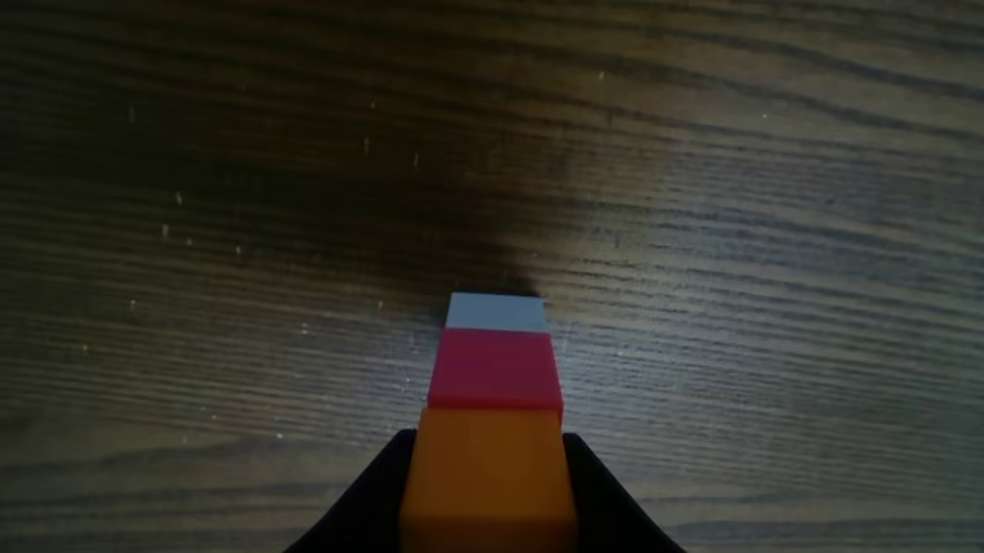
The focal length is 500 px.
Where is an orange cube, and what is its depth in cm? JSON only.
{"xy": [486, 493], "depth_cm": 7.3}
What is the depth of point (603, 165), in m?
0.127
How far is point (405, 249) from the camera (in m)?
0.137
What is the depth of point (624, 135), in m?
0.124
